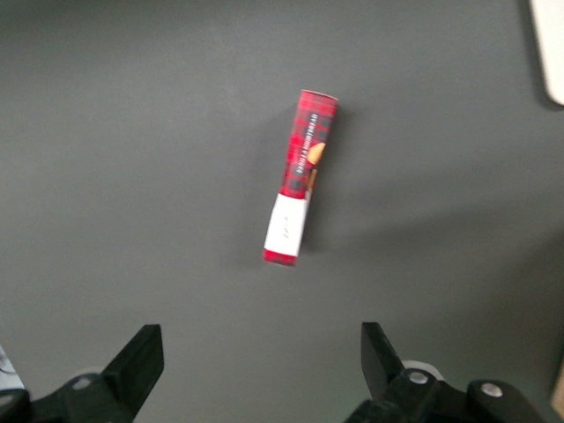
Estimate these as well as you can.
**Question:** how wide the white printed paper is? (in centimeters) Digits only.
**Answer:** 4.0

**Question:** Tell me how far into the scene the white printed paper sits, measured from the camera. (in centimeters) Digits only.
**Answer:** 41.4

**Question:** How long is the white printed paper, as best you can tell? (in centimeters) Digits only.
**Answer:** 7.1

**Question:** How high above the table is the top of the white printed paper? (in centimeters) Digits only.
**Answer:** 10.5

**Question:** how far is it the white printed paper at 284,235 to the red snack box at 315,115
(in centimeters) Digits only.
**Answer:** 14.4

